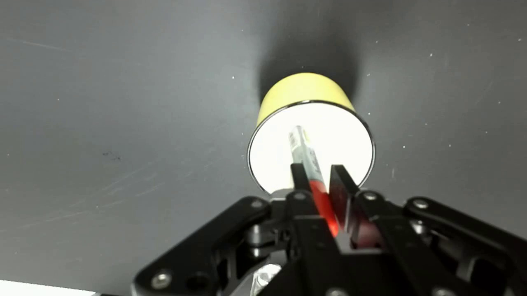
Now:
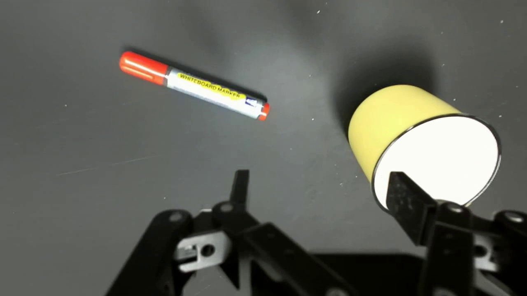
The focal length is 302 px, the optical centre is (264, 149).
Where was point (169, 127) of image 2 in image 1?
[84, 24]
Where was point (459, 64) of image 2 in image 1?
[383, 79]
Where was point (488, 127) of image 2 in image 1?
[368, 131]
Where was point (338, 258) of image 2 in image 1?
on the gripper
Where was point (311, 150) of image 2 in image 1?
[224, 109]
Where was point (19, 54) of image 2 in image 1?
out of view
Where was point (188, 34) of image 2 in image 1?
out of view
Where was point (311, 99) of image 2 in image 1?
[237, 55]
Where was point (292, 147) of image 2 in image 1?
[206, 99]
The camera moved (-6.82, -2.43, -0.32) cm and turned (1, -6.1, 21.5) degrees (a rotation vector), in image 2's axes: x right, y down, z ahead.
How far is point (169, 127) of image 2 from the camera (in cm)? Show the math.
Match in image 1: (84, 24)
Lens distortion: small
Corrected for the turn = (84, 24) rotated by (-1, 6.1, -21.5) degrees = (96, 101)
Parallax in x = 96 - 169 = -73 px
Pixels from centre = 96 - 264 = -168 px
Depth = (focal length · move right - pixels from centre · move ahead) / parallax = (302 · (-6.82) - (-168) · (-0.32)) / (-73) = (-2059.64 - 53.76) / (-73) = -2113.4 / (-73) = 29.0 cm
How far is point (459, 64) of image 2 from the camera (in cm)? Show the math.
Match in image 1: (383, 79)
Lens distortion: small
Corrected for the turn = (383, 79) rotated by (-1, 6.1, -21.5) degrees = (385, 35)
Parallax in x = 385 - 459 = -74 px
Pixels from centre = 385 - 264 = 121 px
Depth = (focal length · move right - pixels from centre · move ahead) / parallax = (302 · (-6.82) - 121 · (-0.32)) / (-74) = (-2059.64 - (-38.72)) / (-74) = -2020.92 / (-74) = 27.3 cm
